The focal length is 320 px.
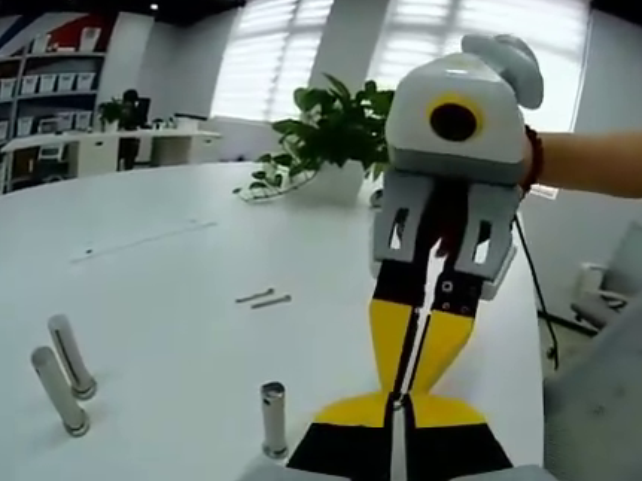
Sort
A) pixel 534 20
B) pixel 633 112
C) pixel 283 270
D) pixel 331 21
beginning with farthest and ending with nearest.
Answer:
pixel 331 21 > pixel 534 20 > pixel 633 112 > pixel 283 270

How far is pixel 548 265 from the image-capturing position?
6.189 ft

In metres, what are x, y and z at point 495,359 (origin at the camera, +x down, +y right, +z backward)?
(0.135, 0.189, -0.294)

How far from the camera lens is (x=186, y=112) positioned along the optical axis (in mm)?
4206

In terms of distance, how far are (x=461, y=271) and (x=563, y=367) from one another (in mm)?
249

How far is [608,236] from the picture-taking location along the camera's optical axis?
156.6 centimetres

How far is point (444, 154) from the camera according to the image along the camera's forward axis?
0.15 metres

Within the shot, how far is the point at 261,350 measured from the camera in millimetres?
277

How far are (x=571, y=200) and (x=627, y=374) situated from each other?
7.309ft

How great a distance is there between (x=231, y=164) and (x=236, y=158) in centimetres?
253.1

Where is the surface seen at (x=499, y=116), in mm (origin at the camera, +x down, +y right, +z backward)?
(-59, 79, -120)

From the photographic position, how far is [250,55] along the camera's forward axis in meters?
3.37

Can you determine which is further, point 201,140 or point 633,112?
point 201,140

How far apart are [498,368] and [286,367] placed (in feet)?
0.73

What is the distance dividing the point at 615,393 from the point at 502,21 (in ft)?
8.88

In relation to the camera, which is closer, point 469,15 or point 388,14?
point 469,15

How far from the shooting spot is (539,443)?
17.6 cm

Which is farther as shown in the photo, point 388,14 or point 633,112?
point 388,14

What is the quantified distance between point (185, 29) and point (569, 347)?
6.54 m

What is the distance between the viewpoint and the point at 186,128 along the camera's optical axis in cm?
324.3

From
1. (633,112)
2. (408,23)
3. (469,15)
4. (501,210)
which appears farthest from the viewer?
(408,23)

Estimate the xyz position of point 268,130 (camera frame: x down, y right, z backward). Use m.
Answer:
(-1.173, -0.600, -3.236)

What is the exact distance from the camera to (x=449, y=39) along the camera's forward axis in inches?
80.26
